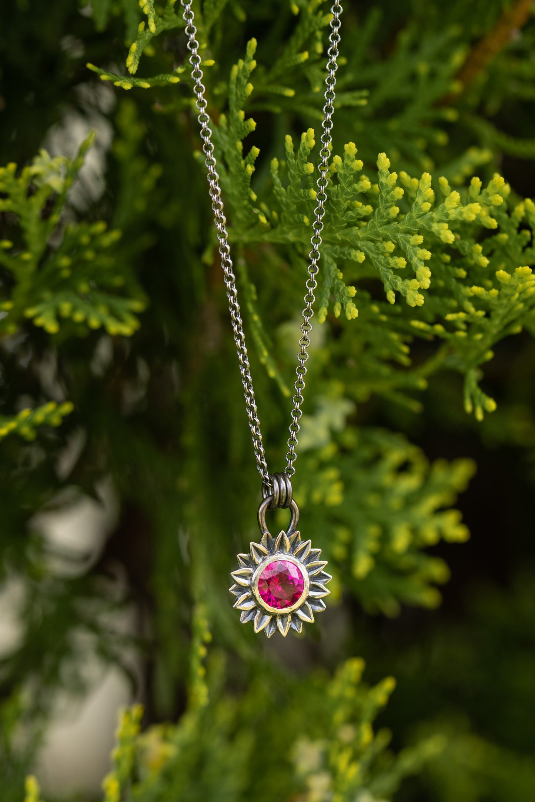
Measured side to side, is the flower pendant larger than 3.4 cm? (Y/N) N.
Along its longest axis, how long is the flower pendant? That's around 2.1 cm.
